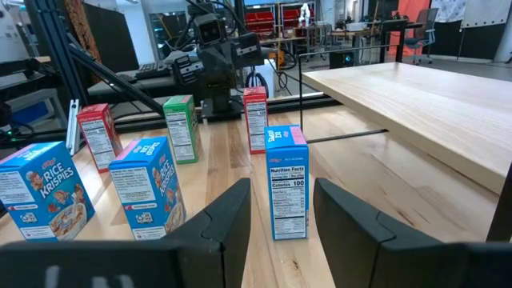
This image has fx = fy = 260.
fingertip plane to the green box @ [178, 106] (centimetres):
37.4
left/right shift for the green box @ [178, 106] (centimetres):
left: 15.9
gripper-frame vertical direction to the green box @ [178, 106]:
down
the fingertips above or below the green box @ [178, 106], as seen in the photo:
below
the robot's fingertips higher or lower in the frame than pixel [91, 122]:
lower
